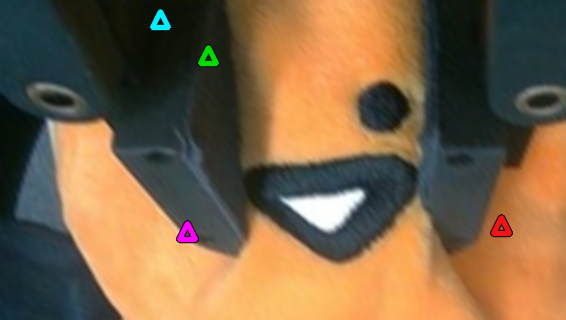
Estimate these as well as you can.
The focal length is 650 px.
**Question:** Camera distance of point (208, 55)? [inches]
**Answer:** 3 in

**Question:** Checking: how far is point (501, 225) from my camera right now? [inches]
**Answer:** 4 in

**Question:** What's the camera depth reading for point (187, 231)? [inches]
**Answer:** 4 in

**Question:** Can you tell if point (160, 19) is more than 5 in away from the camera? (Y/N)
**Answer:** N

